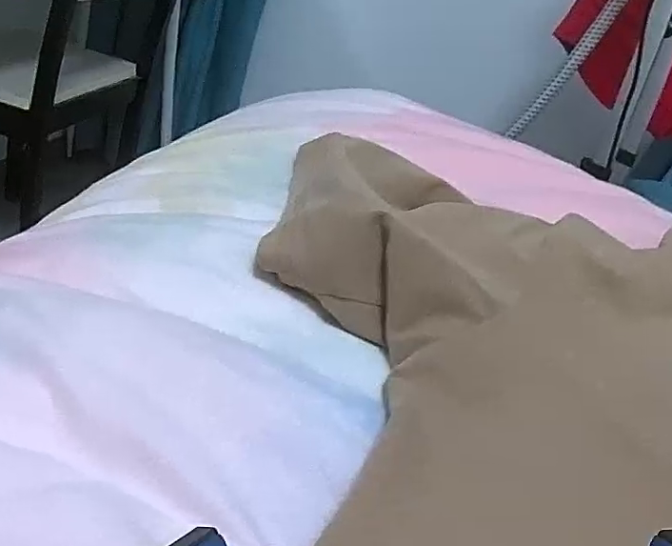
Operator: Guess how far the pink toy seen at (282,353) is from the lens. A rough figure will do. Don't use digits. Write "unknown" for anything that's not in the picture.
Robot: unknown
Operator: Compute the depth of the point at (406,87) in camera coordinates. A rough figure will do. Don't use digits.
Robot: One hundred sixty-three centimetres.
